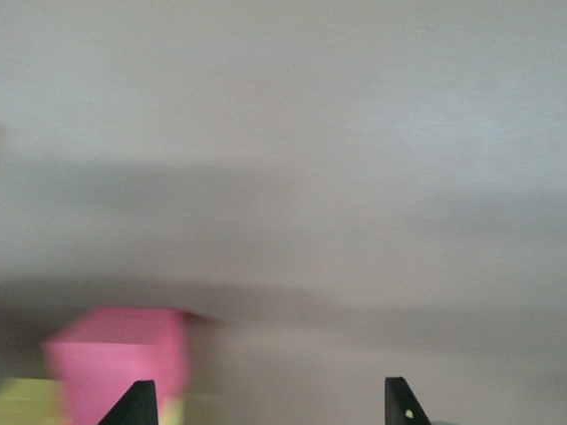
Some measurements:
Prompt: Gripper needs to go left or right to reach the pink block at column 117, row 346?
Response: left

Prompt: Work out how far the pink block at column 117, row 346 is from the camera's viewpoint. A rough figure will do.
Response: ~23 cm

